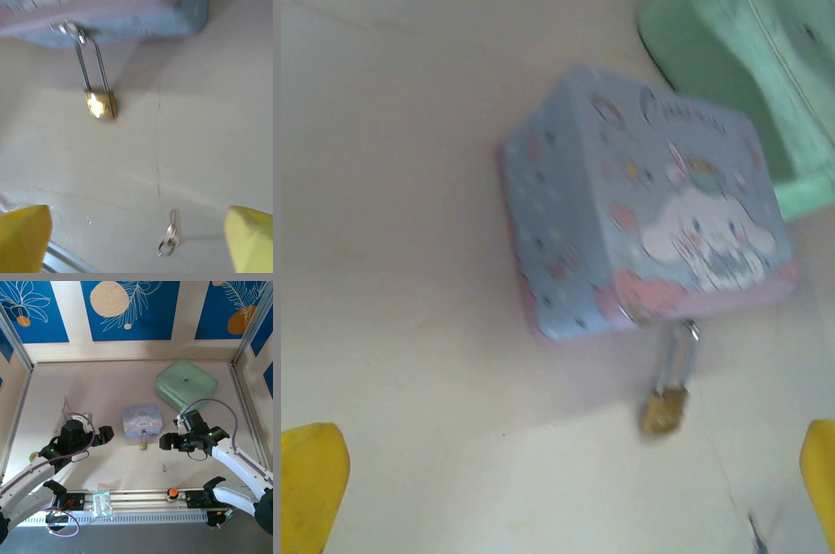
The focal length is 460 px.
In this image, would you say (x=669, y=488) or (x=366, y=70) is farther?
(x=669, y=488)

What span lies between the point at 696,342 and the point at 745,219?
0.332 ft

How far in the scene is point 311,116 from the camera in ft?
0.684

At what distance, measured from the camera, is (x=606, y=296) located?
198 millimetres

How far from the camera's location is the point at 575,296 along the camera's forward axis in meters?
0.216

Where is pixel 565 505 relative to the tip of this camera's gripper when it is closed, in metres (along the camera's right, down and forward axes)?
(0.001, 0.085, 0.142)

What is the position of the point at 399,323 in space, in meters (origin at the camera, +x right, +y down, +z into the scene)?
(-0.073, 0.021, 0.209)

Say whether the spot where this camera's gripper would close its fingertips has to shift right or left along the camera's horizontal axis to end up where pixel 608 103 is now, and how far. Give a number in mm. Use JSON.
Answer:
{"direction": "right", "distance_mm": 22}

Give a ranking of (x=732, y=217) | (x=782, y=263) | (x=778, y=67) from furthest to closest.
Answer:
1. (x=778, y=67)
2. (x=782, y=263)
3. (x=732, y=217)

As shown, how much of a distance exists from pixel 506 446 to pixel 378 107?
0.183 metres

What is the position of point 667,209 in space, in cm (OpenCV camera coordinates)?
(5.5, -3.4, 22.9)

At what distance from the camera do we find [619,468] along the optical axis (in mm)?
262

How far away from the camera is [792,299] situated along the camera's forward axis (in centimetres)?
44.2

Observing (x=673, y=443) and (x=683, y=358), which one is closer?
(x=673, y=443)

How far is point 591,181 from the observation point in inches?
7.91

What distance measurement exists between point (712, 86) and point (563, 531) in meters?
0.359

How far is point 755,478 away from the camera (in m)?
0.336

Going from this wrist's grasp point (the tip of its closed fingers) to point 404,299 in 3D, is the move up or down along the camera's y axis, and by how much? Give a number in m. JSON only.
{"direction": "up", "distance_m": 0.024}

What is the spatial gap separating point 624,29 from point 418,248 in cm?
28.9

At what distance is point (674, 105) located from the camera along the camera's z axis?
0.259 meters

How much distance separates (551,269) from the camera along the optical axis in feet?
0.753

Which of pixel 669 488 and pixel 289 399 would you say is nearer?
pixel 289 399

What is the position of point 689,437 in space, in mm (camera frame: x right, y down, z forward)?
(88, 109, 304)

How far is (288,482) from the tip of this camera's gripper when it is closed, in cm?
5.2

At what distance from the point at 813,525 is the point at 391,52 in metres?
0.457

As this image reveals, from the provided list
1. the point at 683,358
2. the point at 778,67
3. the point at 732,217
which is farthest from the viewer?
the point at 778,67

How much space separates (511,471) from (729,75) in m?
0.349
